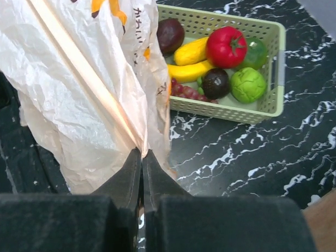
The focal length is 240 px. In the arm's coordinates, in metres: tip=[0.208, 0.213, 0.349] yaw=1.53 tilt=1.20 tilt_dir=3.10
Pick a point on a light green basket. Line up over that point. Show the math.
Light green basket: pixel (225, 112)
Where the gripper would land: (142, 153)
Gap right in the image ~ 0.158 m
Gap up in the image ~ 0.135 m
Image right, in the arm's axes = (cos(yaw), sin(yaw)) = (cos(1.53), sin(1.53)) = (0.041, 0.999)
Image up, in the arm's axes = (-sin(yaw), cos(yaw)) = (-0.999, 0.041)
Move = gap right * image right + gap up * image up = 0.158 * (0.041, 0.999) + 0.135 * (-0.999, 0.041) = (-0.128, 0.163) m
Goal = tip + move = (0.208, 0.213) + (-0.128, 0.163) = (0.080, 0.376) m
Length of the move = sqrt((-0.128)**2 + 0.163**2) = 0.207 m
Already lined up (within 0.02 m)? 0.207 >= 0.02, so no
